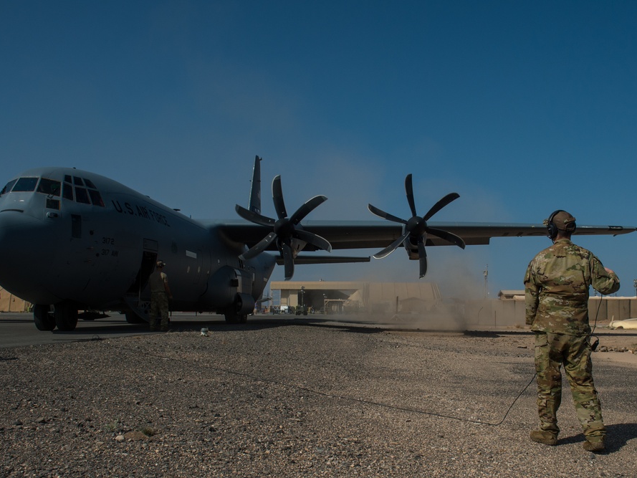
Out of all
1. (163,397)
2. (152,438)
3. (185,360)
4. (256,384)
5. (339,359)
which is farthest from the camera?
(339,359)

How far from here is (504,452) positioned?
4094 millimetres

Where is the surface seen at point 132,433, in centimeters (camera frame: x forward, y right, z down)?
(410, -148, 155)

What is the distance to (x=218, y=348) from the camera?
939 cm

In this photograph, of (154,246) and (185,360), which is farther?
(154,246)

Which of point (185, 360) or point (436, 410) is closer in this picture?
point (436, 410)

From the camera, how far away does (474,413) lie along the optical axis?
5.47m

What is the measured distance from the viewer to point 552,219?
516 cm

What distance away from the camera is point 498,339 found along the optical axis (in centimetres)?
1663

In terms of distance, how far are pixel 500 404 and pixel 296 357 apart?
404 cm

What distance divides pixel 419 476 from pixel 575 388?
73.5 inches

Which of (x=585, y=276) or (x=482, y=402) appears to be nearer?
(x=585, y=276)

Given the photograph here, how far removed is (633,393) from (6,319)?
2665cm

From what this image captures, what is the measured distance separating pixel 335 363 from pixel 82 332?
292 inches

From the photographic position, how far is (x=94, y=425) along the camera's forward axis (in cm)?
427

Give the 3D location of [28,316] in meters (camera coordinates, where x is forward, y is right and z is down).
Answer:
(30.86, -17.40, 4.64)

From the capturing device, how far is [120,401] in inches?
201

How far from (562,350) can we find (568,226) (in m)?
1.23

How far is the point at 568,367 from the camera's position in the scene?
4.58 m

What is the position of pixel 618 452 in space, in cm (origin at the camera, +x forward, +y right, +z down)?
(422, 246, 176)

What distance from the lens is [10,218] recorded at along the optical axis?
38.1 ft

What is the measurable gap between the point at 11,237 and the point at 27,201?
118 cm

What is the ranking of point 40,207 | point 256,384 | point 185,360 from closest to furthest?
1. point 256,384
2. point 185,360
3. point 40,207
